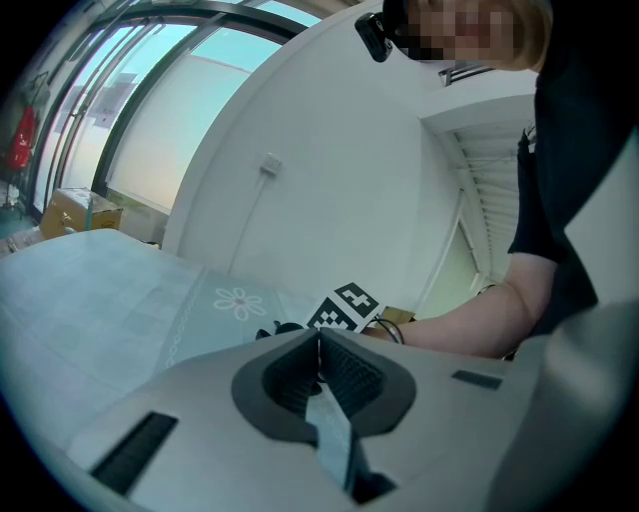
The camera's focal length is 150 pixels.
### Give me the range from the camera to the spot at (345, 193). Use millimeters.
Roughly 868 millimeters from the viewpoint.

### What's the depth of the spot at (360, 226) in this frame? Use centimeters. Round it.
The spot at (360, 226) sits about 97 centimeters away.

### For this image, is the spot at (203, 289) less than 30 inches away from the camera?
yep

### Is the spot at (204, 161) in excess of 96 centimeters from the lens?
nope

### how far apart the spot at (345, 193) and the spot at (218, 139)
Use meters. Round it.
Approximately 0.75 meters.

